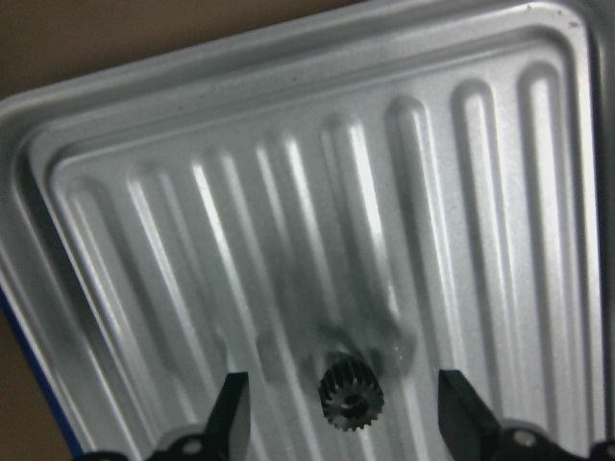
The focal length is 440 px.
Work out how far the gripper fingertips are from the gear. Roughly is fine.
8 millimeters.
the ribbed metal tray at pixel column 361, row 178 less than 47 millimeters from the end effector fingertips
A: Yes
B: No
B
